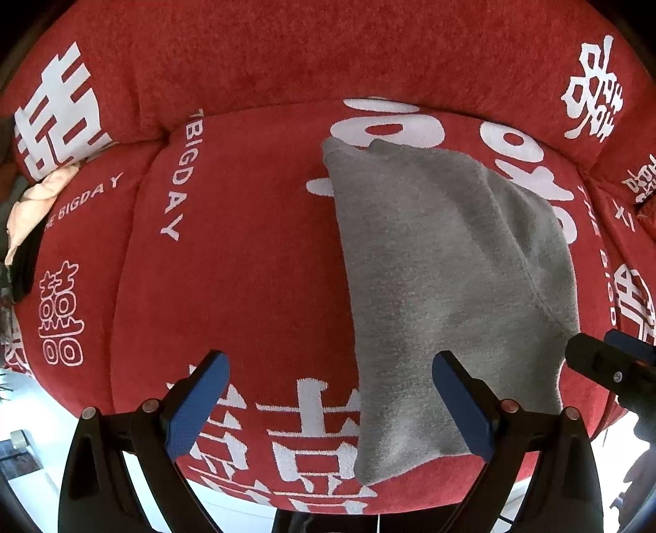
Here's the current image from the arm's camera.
> the spot at (338, 158) further than 50 cm from cam
[a] Yes
[b] No
[b]
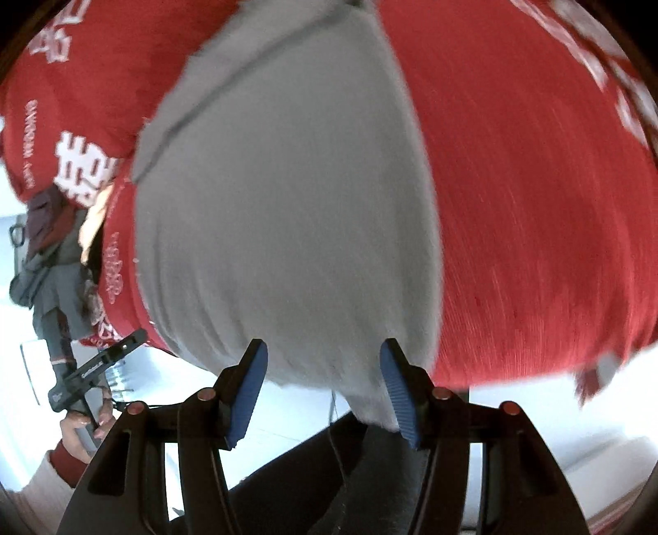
> the spot at (383, 168) further than 20 cm from cam
[a] Yes
[b] No
[b]
